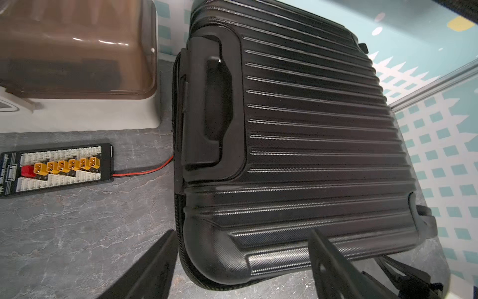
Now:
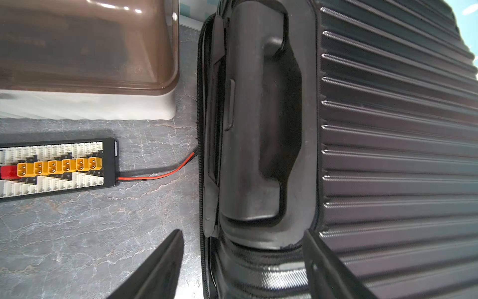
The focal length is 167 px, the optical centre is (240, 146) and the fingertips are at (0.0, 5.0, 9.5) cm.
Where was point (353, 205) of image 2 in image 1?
[274, 154]
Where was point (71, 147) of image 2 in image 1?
[76, 151]
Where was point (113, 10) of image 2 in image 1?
[112, 45]
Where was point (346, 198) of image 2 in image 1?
[267, 149]
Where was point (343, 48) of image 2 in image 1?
[260, 59]
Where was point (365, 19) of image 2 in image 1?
[277, 41]
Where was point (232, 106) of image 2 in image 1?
[186, 97]
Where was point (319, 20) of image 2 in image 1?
[242, 44]
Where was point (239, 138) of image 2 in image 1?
[191, 115]
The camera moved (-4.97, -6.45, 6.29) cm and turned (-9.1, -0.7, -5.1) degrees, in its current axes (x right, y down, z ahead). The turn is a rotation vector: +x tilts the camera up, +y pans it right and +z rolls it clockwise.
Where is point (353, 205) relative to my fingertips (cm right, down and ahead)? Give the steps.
Match in image 1: (274, 154)
Lens distortion: small
With the camera's turn undone = (274, 154) rotated by (9.1, 0.7, 5.1) degrees = (277, 131)
Parallax in x = 277 - 353 = -76 px
Pixels from centre = 277 - 240 = 37 px
Depth = (focal length × move right - pixels from centre × move ahead) / parallax = (167 × (-4.97) - 37 × 6.29) / (-76) = (-829.99 - 232.73) / (-76) = -1062.72 / (-76) = 14.0 cm
Right of the camera ≈ 9.5 cm
Down from the camera ≈ 4.7 cm
From the fingertips = (right, down, depth) - fingertips = (9.5, 4.7, 14.0) - (0.0, 5.0, 9.5) = (9.5, -0.3, 4.5) cm
Would the fingertips close on that exact spot? no
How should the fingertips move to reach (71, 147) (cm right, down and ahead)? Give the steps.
Match in image 1: (76, 151)
Lens distortion: small
With the camera's turn undone = (76, 151) rotated by (9.1, 0.7, 5.1) degrees = (79, 110)
Parallax in y = 110 - 147 = -37 px
Pixels from centre = 110 - 146 = -36 px
Depth = (focal length × move down - pixels from centre × move ahead) / parallax = (167 × (-6.45) - (-36) × 6.29) / (-37) = (-1077.15 - (-226.44)) / (-37) = -850.71 / (-37) = 23.0 cm
Right of the camera = (x - centre x) × depth / focal length = (71 - 240) × 23.0 / 167 = -23.3 cm
Down from the camera = (y - centre y) × depth / focal length = (147 - 146) × 23.0 / 167 = 0.1 cm
From the fingertips = (right, down, depth) - fingertips = (-23.3, 0.1, 23.0) - (0.0, 5.0, 9.5) = (-23.3, -4.9, 13.5) cm
Would the fingertips close on that exact spot? no
